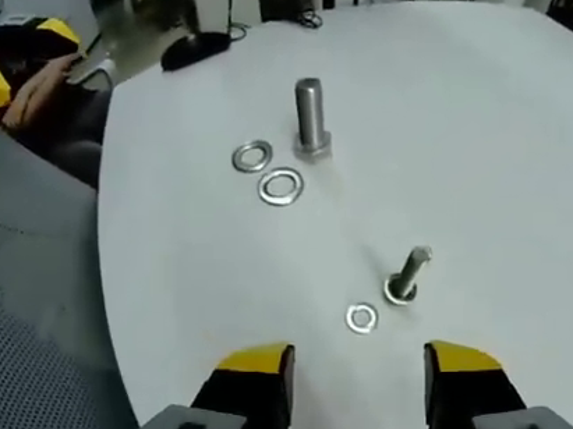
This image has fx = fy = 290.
The small washer at <361, 319> lies at roughly 16.6 cm from the camera.
The camera sees the large stud at <310, 116> at a depth of 20.6 cm.
In the real scene, the large stud at <310, 116> and the small washer at <361, 319> are separated by 14.4 cm, point to point.
Between point <127, 25> and point <565, 400>, the one more in the foreground is point <565, 400>.
The Euclidean distance from point <246, 199> to point <127, 25> measures 501.8 cm.
Point <265, 13> is farther from the camera than point <377, 312> by 166.6 cm.
